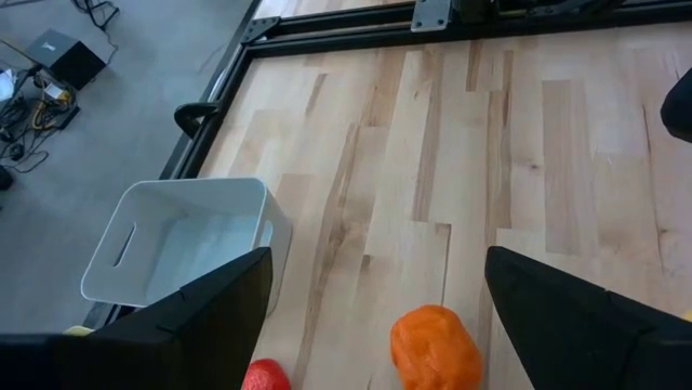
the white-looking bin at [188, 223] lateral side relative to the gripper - left
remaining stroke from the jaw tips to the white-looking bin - 32.4 cm
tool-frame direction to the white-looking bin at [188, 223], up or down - down
